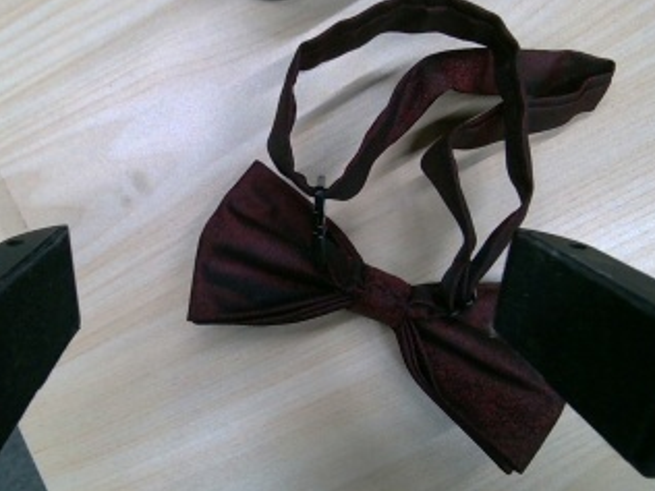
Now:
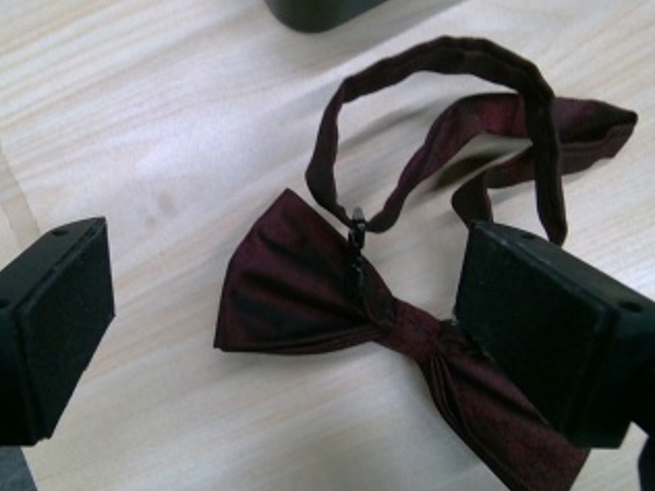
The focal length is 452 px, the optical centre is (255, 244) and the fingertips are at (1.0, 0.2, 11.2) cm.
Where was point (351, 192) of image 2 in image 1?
[321, 161]
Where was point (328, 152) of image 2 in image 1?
[286, 122]
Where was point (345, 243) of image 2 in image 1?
[314, 212]
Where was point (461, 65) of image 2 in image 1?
[425, 22]
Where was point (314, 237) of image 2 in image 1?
[284, 207]
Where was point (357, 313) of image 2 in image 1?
[324, 281]
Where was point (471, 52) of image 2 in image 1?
[434, 8]
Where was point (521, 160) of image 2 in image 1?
[490, 118]
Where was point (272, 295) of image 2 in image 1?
[243, 267]
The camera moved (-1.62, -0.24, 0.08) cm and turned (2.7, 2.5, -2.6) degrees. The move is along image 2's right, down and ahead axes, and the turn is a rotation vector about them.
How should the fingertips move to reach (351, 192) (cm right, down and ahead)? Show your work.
In image 1: (321, 161)
Lens distortion: small
With the camera's turn undone = (321, 161) rotated by (-2.7, -2.5, 2.6) degrees = (304, 186)
Parallax in x = 304 − 351 = -47 px
Pixels from centre = 304 − 255 = 49 px
Depth = (focal length × move right − pixels from centre × move ahead) ÷ parallax = (452 × (-1.62) − 49 × 0.08) ÷ (-47) = (-732.24 − 3.92) ÷ (-47) = -736.16 ÷ (-47) = 15.7 cm
Right of the camera = (x − centre x) × depth ÷ focal length = (351 − 255) × 15.7 ÷ 452 = 3.3 cm
Down from the camera = (y − centre y) × depth ÷ focal length = (192 − 244) × 15.7 ÷ 452 = -1.8 cm
From the fingertips = (right, down, depth) − fingertips = (3.3, -1.8, 15.7) − (1.0, 0.2, 11.2) = (2.3, -2.0, 4.5) cm
Between the fingers? no
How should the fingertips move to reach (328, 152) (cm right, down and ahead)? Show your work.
In image 1: (286, 122)
Lens distortion: small
With the camera's turn undone = (286, 122) rotated by (-2.7, -2.5, 2.6) degrees = (271, 146)
Parallax in x = 271 − 328 = -57 px
Pixels from centre = 271 − 255 = 16 px
Depth = (focal length × move right − pixels from centre × move ahead) ÷ parallax = (452 × (-1.62) − 16 × 0.08) ÷ (-57) = (-732.24 − 1.28) ÷ (-57) = -733.52 ÷ (-57) = 12.9 cm
Right of the camera = (x − centre x) × depth ÷ focal length = (328 − 255) × 12.9 ÷ 452 = 2.1 cm
Down from the camera = (y − centre y) × depth ÷ focal length = (152 − 244) × 12.9 ÷ 452 = -2.6 cm
From the fingertips = (right, down, depth) − fingertips = (2.1, -2.6, 12.9) − (1.0, 0.2, 11.2) = (1.1, -2.8, 1.7) cm
Between the fingers? no
